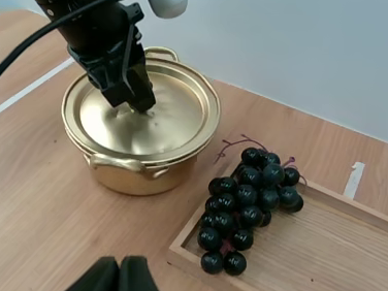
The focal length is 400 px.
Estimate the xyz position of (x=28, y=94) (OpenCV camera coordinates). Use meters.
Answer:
(-0.235, -0.072, 0.555)

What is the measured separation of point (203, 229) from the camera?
1.178 feet

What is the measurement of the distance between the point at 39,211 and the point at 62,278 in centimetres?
8.6

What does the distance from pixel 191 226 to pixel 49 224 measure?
0.485 feet

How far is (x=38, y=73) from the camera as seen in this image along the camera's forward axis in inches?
23.46

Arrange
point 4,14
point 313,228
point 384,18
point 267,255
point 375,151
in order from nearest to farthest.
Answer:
point 267,255, point 313,228, point 384,18, point 375,151, point 4,14

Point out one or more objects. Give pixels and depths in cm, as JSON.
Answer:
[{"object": "wooden tray", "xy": [371, 276], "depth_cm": 38.5}]

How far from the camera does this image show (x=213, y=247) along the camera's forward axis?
1.148 feet

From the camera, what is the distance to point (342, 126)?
1.842 ft

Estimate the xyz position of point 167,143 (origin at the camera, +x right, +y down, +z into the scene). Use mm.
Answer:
(-27, -2, 405)

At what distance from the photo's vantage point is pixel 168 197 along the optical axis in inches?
17.50

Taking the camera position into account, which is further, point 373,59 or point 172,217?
point 373,59

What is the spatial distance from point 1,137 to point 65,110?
125 mm

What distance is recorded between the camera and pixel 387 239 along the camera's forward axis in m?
0.417

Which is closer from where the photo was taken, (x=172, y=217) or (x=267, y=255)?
(x=267, y=255)

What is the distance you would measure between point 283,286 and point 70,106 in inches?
11.15

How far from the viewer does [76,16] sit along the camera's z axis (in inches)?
11.58

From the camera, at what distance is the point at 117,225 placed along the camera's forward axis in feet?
1.350
